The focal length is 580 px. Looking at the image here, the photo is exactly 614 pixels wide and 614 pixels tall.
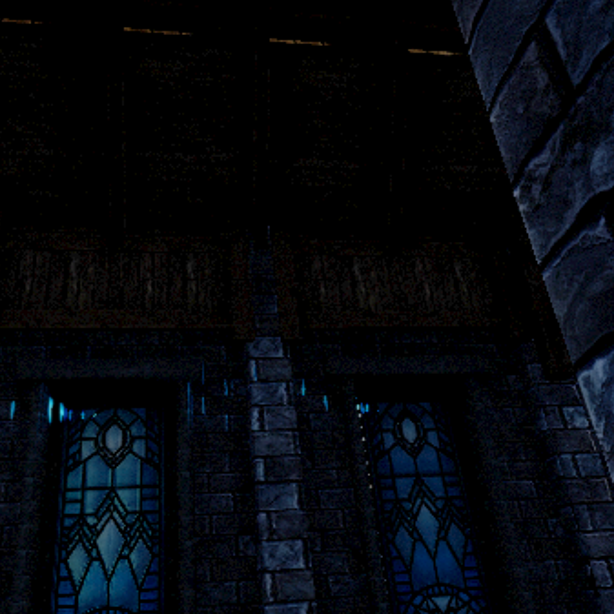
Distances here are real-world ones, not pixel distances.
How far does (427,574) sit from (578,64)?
5.34 metres

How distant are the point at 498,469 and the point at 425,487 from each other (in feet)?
2.36

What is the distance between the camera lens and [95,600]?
4.71 m

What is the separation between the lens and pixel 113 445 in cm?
541

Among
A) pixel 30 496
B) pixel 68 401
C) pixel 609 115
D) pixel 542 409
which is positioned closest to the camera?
pixel 609 115

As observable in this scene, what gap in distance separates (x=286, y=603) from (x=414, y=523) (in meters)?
1.64

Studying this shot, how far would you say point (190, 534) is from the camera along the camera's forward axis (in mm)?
4828

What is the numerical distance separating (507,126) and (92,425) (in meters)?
5.13

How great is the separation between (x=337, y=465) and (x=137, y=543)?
1.99 metres

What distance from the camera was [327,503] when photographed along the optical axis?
5.34 meters

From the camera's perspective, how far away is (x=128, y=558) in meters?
4.94

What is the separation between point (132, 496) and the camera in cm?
521

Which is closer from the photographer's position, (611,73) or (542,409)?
(611,73)

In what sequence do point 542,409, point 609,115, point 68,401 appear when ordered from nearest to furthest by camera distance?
1. point 609,115
2. point 68,401
3. point 542,409

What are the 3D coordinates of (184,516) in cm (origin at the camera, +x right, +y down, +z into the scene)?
(-108, 185, 489)

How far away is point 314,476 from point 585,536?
253cm

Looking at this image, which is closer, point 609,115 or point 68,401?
point 609,115

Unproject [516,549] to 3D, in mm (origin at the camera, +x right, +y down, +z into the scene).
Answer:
(1897, 2257, 5400)

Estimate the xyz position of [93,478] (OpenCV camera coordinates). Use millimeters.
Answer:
(-2018, 1630, 5215)

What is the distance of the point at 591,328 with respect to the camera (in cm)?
99

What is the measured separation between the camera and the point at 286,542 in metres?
4.83

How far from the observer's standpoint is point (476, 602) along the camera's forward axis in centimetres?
542
